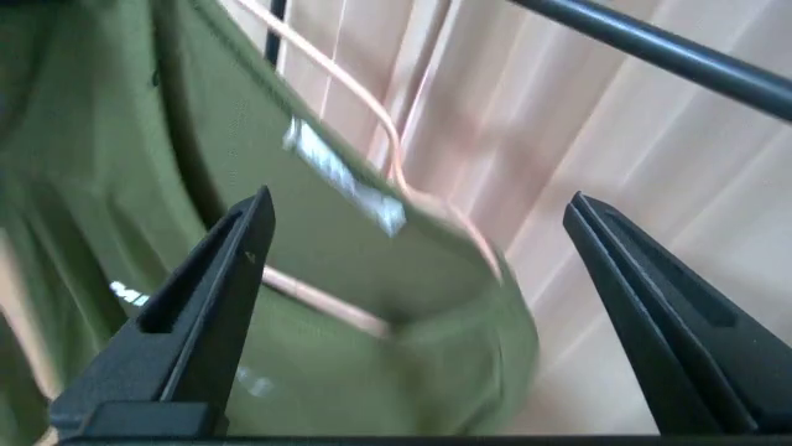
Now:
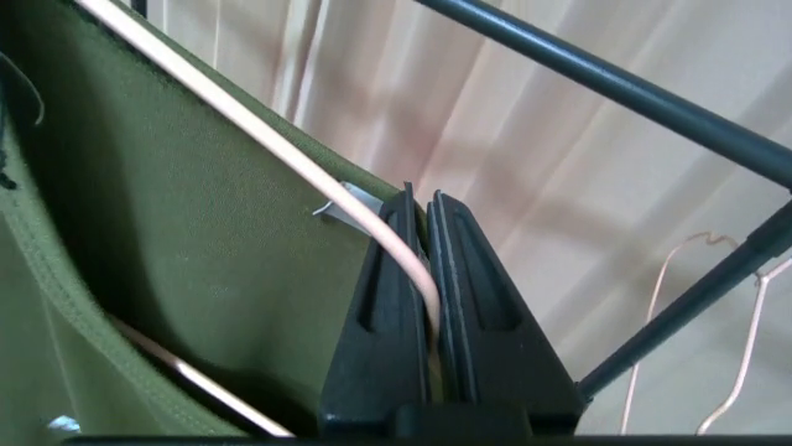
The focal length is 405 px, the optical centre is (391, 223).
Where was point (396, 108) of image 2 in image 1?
[508, 138]
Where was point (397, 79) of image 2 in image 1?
[513, 109]
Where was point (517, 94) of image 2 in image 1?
[652, 127]
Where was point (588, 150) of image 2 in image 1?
[738, 191]
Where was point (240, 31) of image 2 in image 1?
[354, 60]
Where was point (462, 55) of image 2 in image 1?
[589, 84]
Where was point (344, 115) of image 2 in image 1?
[451, 144]
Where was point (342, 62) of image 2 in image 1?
[454, 91]
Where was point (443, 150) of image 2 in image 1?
[557, 184]
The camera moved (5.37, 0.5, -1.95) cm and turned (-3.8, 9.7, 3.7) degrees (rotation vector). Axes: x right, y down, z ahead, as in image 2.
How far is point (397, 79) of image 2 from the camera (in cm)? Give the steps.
In image 1: (513, 109)
Lens distortion: small
Corrected for the turn = (513, 109) rotated by (3.8, -9.7, -3.7) degrees = (435, 78)
Disparity in x = 435 − 397 = 38 px
Pixels from centre = 435 − 391 = 44 px
Depth = (focal length × move right − pixels from centre × move ahead) / disparity = (405 × 5.37 − 44 × (-1.95)) / 38 = (2174.85 − (-85.8)) / 38 = 2260.65 / 38 = 59.5 cm
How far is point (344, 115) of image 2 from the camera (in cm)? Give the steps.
In image 1: (451, 144)
Lens distortion: small
Corrected for the turn = (451, 144) rotated by (3.8, -9.7, -3.7) degrees = (376, 115)
Disparity in x = 376 − 344 = 32 px
Pixels from centre = 376 − 391 = -15 px
Depth = (focal length × move right − pixels from centre × move ahead) / disparity = (405 × 5.37 − (-15) × (-1.95)) / 32 = (2174.85 − 29.25) / 32 = 2145.6 / 32 = 67.0 cm
